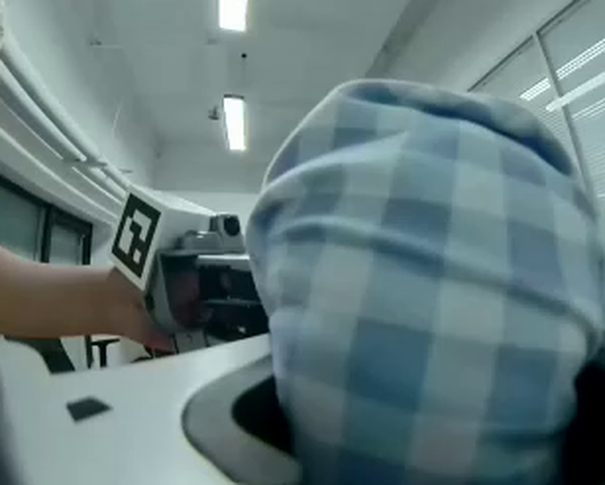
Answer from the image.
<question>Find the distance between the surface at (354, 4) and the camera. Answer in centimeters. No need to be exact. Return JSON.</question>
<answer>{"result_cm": 208}</answer>
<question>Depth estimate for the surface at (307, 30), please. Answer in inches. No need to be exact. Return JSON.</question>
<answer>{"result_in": 97}</answer>
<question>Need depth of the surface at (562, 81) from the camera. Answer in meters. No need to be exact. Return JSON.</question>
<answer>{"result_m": 0.94}</answer>
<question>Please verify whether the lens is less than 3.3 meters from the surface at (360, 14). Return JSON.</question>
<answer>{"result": true}</answer>
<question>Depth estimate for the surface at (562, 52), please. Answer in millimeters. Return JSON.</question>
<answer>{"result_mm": 900}</answer>
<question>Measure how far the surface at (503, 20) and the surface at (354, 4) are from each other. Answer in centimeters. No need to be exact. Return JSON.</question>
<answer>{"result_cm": 137}</answer>
